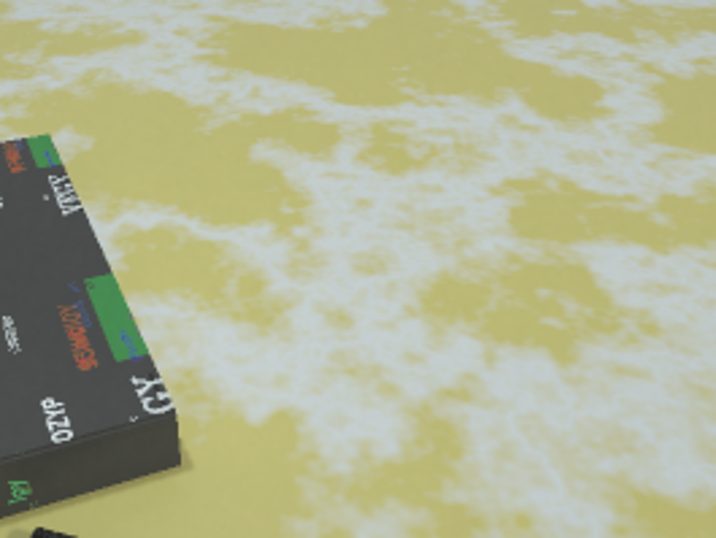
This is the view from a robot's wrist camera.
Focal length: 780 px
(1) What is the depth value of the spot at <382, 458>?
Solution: 7.8 inches.
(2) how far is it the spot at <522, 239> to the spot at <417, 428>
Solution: 4.1 inches.
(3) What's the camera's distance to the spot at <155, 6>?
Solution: 18.7 inches.
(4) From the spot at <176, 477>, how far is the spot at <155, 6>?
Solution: 14.5 inches.
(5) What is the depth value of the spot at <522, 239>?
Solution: 11.3 inches.
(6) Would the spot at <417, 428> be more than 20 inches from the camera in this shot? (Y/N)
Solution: N.
